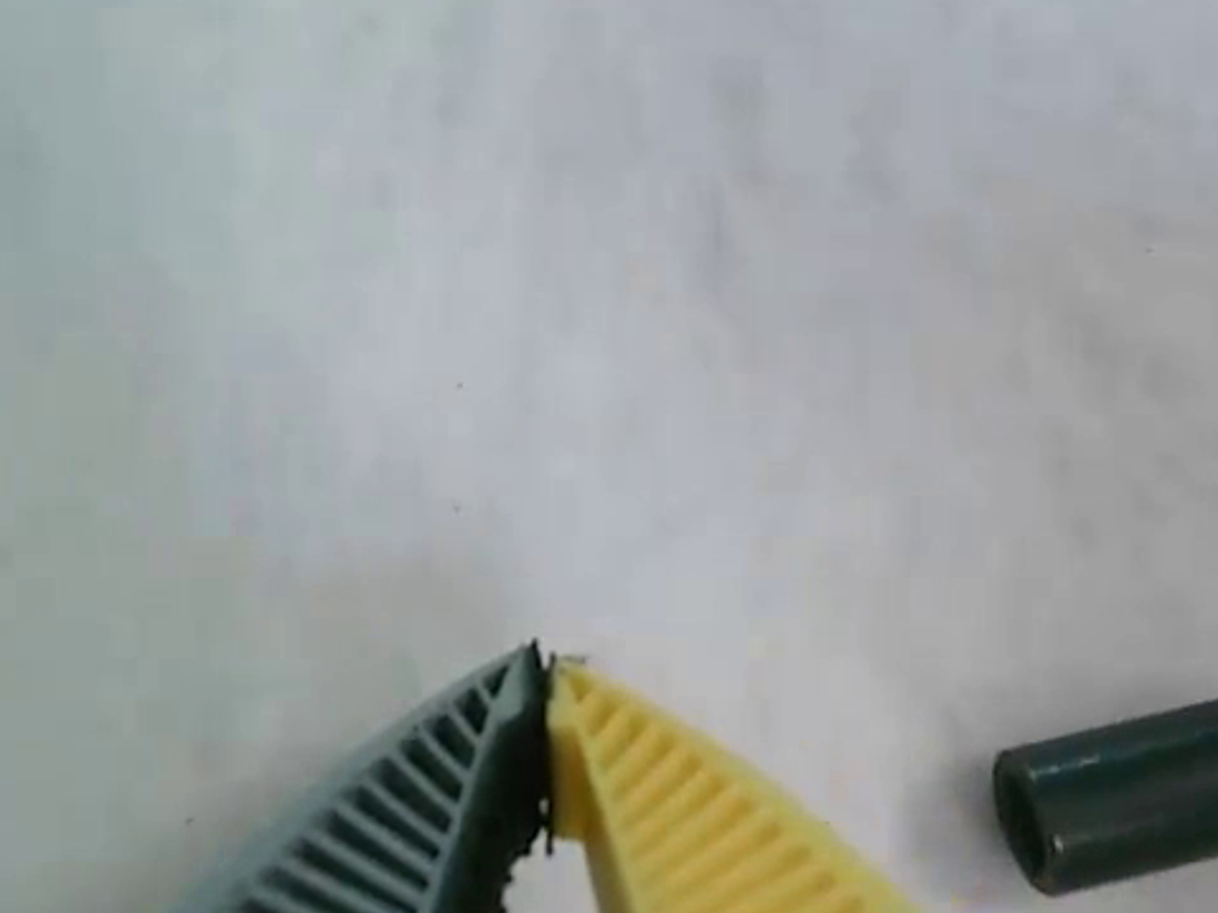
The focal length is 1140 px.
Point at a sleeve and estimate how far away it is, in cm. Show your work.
Pixel: (1163, 789)
Edge pixels: (1143, 718), (1180, 866)
Apparent span = √((1180 − 1143)² + (866 − 718)²) = 153 px
Physical span ≈ 1.7 cm
Depth = focal length × physical span ÷ apparent span = 1140 × 1.7 ÷ 153 = 12.7 cm
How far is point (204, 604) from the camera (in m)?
0.158
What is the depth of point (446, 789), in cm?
11.0
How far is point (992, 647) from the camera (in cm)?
15.0
